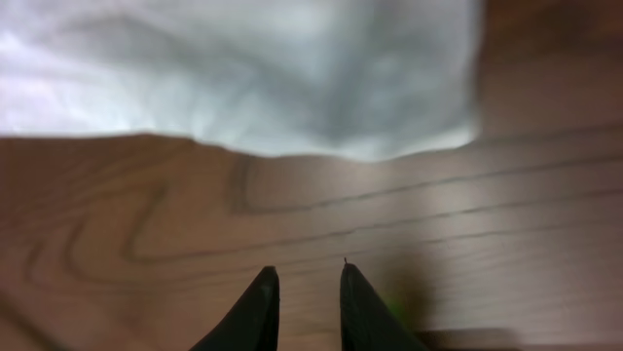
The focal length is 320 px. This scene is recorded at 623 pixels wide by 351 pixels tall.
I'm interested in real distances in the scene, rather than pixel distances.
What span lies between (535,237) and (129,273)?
305mm

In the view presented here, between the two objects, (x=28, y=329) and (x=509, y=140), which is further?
(x=28, y=329)

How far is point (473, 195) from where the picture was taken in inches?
5.79

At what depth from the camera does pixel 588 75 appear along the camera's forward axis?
4.36 inches

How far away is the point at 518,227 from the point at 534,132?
0.160 feet

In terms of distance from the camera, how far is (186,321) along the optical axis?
0.30 meters

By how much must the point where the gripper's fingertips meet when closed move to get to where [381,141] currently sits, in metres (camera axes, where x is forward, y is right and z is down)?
(0.052, 0.034, -0.050)

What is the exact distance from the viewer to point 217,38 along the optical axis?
144 mm

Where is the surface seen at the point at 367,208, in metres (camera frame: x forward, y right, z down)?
(0.169, 0.031, 0.018)

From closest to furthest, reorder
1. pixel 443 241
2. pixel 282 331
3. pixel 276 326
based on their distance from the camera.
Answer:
pixel 276 326 → pixel 443 241 → pixel 282 331

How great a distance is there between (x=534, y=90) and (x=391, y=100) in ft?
0.17

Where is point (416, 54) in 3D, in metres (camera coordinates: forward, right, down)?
(0.124, 0.042, -0.047)

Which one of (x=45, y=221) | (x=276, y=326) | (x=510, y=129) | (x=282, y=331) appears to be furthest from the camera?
(x=45, y=221)

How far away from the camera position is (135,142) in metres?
0.19

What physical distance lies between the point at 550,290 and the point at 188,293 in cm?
25.6

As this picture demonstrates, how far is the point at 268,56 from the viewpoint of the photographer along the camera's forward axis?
5.56 inches

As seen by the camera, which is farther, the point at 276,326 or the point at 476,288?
the point at 476,288

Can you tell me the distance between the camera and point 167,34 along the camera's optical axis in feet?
0.49

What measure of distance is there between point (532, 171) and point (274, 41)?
0.407 ft

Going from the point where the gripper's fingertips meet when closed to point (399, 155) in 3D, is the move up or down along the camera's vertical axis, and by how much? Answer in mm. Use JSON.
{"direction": "up", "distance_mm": 43}

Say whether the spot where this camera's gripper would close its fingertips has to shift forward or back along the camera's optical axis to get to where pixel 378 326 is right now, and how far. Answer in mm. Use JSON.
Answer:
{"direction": "back", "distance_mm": 34}

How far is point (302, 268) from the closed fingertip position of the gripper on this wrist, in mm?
117

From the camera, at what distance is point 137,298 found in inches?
11.95

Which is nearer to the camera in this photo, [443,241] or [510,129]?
[510,129]

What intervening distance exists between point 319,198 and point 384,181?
0.04 m

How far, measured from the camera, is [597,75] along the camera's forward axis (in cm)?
11.0

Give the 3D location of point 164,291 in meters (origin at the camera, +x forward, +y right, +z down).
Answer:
(0.279, -0.128, 0.104)
